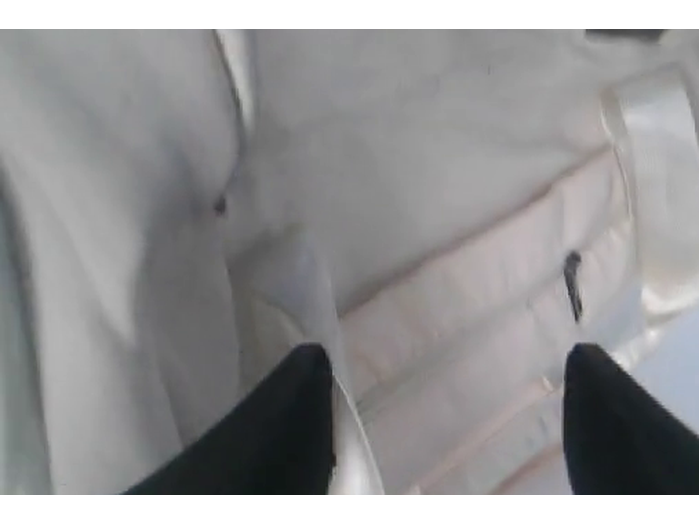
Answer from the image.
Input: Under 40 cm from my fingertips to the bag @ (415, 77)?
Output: yes
